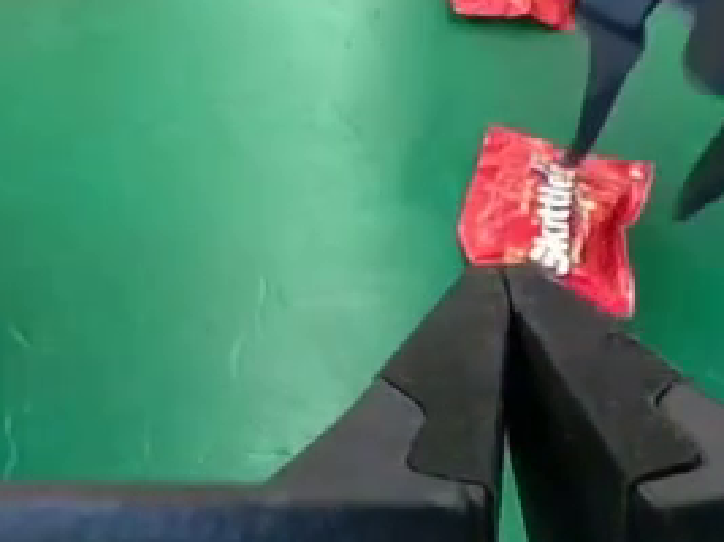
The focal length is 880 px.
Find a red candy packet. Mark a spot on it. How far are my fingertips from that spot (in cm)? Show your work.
Where the fingertips would meet: pixel (510, 310), depth ≈ 11.0 cm
Red candy packet: pixel (546, 215), depth ≈ 35.2 cm
Ahead = object depth - fingertip depth = 35.2 - 11.0 = 24.2 cm
Right of the fingertips ≈ 3.7 cm
Down from the fingertips ≈ 0.4 cm
Distance = √(ahead² + right² + down²) = √(24.2² + 3.7² + 0.4²) = 24.5 cm
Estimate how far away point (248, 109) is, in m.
0.360
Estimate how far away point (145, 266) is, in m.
0.310
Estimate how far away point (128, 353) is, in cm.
29.1
